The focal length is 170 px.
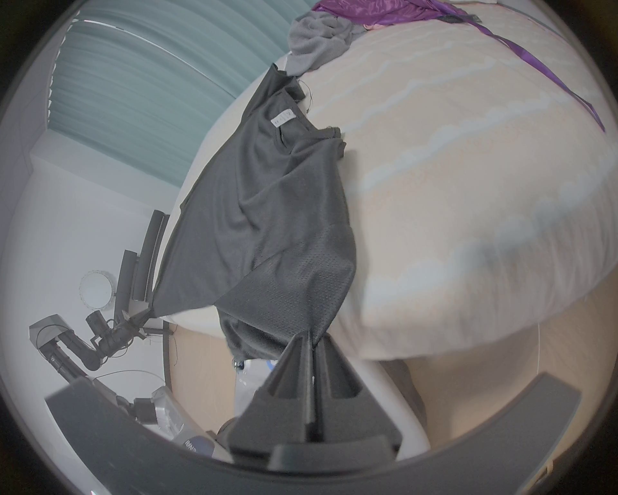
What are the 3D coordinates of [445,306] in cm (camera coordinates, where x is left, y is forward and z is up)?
(-7.5, 7.3, -3.2)

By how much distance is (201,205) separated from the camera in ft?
1.057

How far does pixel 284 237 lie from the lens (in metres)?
0.135

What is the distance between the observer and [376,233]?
4.05 inches

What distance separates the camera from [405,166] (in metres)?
0.099

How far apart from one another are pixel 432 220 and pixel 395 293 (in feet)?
0.157

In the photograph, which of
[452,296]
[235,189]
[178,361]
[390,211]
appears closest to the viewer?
[452,296]

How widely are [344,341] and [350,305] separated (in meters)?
0.028

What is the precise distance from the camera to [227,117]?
2.371 ft

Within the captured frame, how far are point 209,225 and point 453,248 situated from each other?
31.4cm

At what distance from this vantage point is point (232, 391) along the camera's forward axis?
75.0cm

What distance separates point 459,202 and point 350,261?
0.075 m

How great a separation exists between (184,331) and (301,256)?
1.994 meters

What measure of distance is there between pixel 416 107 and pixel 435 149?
0.055m

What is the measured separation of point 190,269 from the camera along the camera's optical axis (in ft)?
0.888

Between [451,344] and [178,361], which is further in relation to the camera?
[178,361]

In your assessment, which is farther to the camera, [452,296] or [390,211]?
[390,211]

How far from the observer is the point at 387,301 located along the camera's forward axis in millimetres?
91

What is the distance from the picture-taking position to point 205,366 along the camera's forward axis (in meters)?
0.976

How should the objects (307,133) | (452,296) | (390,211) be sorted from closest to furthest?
(452,296) < (390,211) < (307,133)

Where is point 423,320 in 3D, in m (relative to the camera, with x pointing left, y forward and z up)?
(-0.065, 0.079, -0.041)

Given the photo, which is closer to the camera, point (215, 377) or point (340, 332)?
point (340, 332)

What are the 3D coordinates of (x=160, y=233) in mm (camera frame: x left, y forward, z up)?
(1937, 1726, 178)
